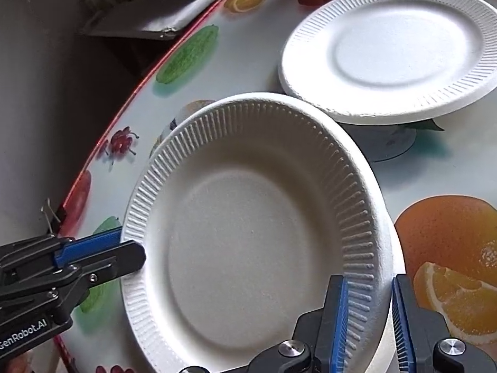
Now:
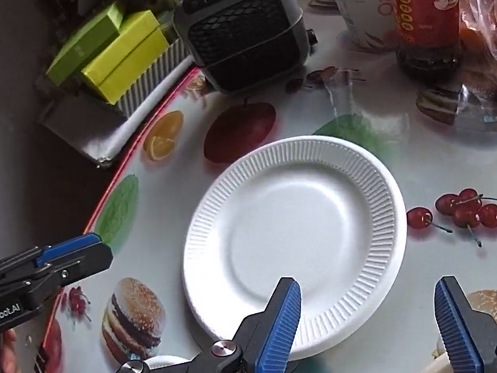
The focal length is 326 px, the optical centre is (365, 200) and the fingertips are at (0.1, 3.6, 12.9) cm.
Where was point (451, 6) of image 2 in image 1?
out of view
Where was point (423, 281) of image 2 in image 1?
out of view
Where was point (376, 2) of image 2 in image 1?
out of view
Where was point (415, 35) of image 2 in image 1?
out of view
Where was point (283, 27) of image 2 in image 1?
out of view
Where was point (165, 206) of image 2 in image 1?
[251, 41]
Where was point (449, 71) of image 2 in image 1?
out of view
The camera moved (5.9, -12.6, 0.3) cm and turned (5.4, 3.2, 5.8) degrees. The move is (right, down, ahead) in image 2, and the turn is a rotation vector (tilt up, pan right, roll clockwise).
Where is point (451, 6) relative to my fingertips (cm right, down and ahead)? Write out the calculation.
In image 1: out of view, so can't triangulate
Depth ≈ 22.6 cm
Right of the camera ≈ 7.1 cm
Down from the camera ≈ -15.9 cm
Offset = (right, down, depth) - fingertips = (7.1, -15.9, 22.6) - (0.1, 3.6, 12.9) = (7.0, -19.5, 9.7) cm
Would the fingertips close on that exact spot? no
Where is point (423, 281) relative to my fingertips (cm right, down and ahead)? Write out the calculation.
In image 1: out of view, so can't triangulate
Depth ≈ 20.6 cm
Right of the camera ≈ 3.8 cm
Down from the camera ≈ 5.3 cm
Offset = (right, down, depth) - fingertips = (3.8, 5.3, 20.6) - (0.1, 3.6, 12.9) = (3.7, 1.7, 7.7) cm
Would the fingertips close on that exact spot? no
